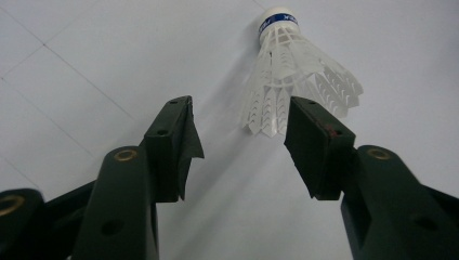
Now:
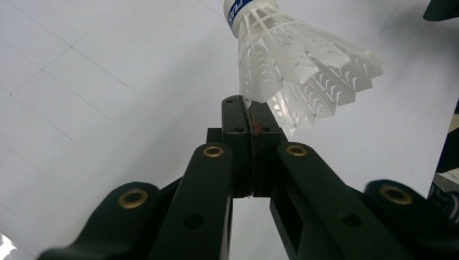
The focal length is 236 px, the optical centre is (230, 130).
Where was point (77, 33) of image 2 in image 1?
[52, 22]
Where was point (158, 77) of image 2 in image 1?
[163, 94]
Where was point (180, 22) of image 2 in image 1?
[199, 10]
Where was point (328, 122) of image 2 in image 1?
hidden
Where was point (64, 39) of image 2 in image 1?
[33, 32]
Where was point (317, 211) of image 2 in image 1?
on the gripper
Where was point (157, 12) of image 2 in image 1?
out of view
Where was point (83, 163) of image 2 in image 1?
hidden
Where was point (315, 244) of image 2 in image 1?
on the gripper
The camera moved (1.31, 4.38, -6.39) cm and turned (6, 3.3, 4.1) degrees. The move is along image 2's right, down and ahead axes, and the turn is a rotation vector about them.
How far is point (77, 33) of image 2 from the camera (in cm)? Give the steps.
In image 1: (52, 22)
Lens distortion: small
Corrected for the turn = (52, 22) rotated by (-6, -3.3, -4.1) degrees = (31, 60)
Disparity in x = 31 − 77 = -46 px
Pixels from centre = 31 − 230 = -199 px
Depth = (focal length × move right − pixels from centre × move ahead) / disparity = (236 × 1.31 − (-199) × (-6.39)) / (-46) = (309.16 − 1271.61) / (-46) = -962.45 / (-46) = 20.9 cm
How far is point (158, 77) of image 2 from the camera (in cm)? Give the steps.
In image 1: (163, 94)
Lens distortion: small
Corrected for the turn = (163, 94) rotated by (-6, -3.3, -4.1) degrees = (147, 124)
Disparity in y = 124 − 77 = 47 px
Pixels from centre = 124 − 130 = -6 px
Depth = (focal length × move down − pixels from centre × move ahead) / disparity = (236 × 4.38 − (-6) × (-6.39)) / 47 = (1033.68 − 38.34) / 47 = 995.34 / 47 = 21.2 cm
